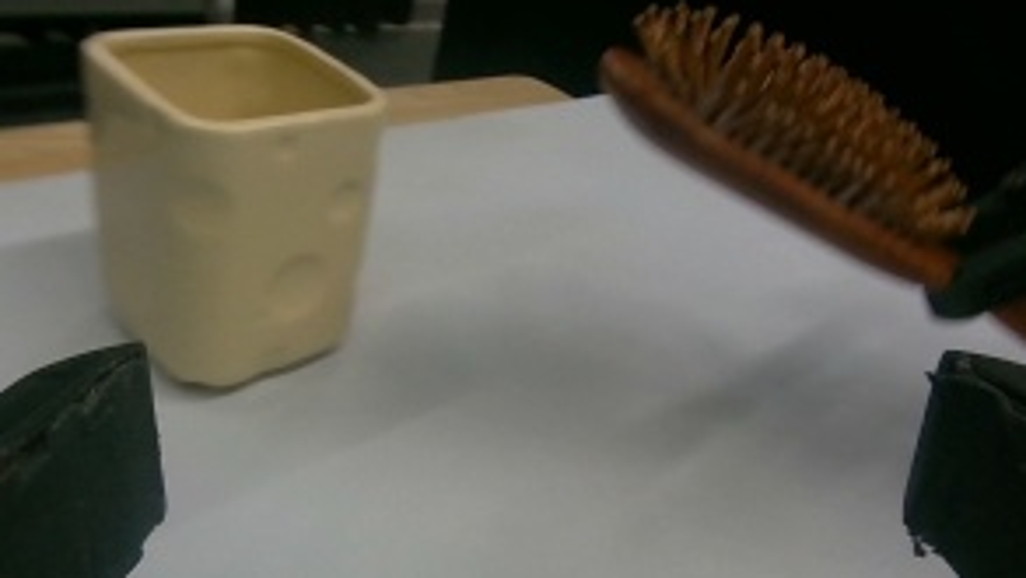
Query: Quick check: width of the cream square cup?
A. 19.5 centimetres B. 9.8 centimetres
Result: B.
